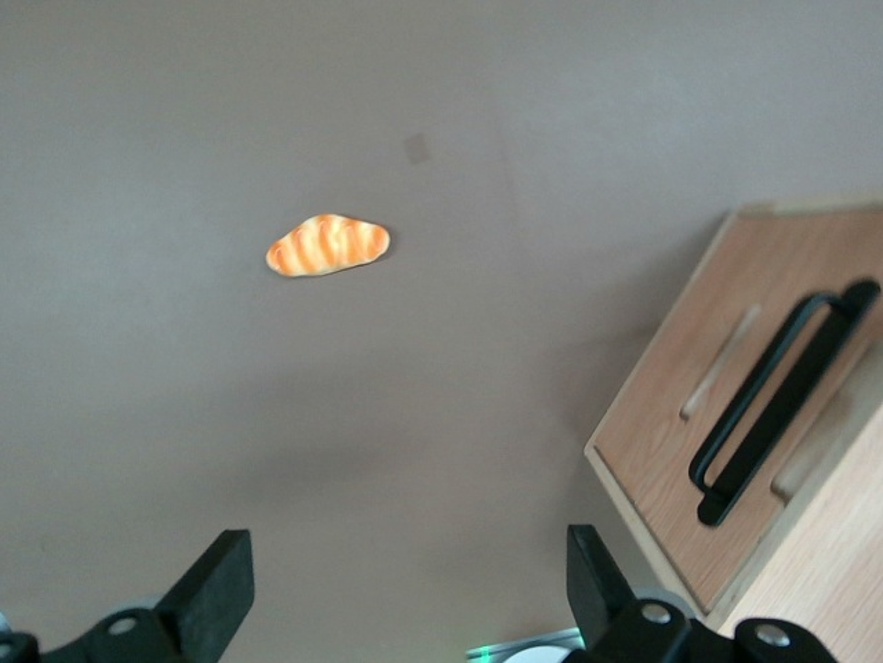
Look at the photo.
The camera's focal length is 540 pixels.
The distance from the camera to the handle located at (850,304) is 35.7 centimetres.
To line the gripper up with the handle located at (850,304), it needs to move 28.6 centimetres right.
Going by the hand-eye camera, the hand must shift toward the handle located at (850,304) up.
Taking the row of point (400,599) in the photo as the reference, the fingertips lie above it.
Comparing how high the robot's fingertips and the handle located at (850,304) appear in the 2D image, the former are lower.
